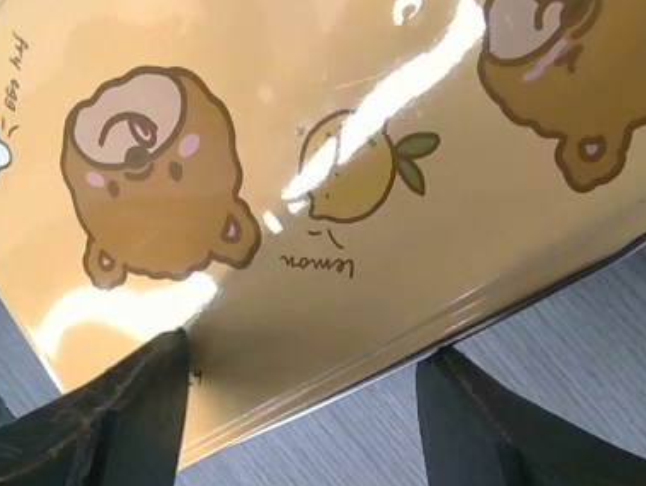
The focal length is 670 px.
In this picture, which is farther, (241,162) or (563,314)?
(563,314)

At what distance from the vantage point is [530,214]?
4.15 inches

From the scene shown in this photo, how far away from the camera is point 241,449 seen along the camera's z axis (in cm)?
24.4

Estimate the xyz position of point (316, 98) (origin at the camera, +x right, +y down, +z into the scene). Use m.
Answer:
(-0.001, -0.025, 0.118)

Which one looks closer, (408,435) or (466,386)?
(466,386)

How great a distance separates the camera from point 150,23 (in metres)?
0.130

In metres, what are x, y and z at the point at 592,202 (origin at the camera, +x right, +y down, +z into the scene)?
(0.040, -0.006, 0.101)

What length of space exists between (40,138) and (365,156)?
0.266 ft

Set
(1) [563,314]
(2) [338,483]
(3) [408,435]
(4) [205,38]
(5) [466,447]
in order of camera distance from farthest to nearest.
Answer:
(2) [338,483] > (3) [408,435] > (1) [563,314] > (4) [205,38] > (5) [466,447]

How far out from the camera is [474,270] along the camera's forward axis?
112mm

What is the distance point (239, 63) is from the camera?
0.123 metres

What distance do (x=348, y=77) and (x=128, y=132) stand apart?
0.051 metres

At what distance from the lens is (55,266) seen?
16.0cm

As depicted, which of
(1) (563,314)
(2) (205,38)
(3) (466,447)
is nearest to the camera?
(3) (466,447)

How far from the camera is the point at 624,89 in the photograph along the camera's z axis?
3.74 inches

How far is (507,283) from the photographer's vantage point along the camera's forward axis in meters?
0.111

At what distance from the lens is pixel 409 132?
11.1cm

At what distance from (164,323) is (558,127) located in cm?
9.2

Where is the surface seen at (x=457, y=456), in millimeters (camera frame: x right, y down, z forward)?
(21, 34, 105)

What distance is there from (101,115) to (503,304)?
0.297ft

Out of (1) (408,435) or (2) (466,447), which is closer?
(2) (466,447)

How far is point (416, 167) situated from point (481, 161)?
1.1 cm

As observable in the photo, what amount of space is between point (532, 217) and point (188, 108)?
0.068 m
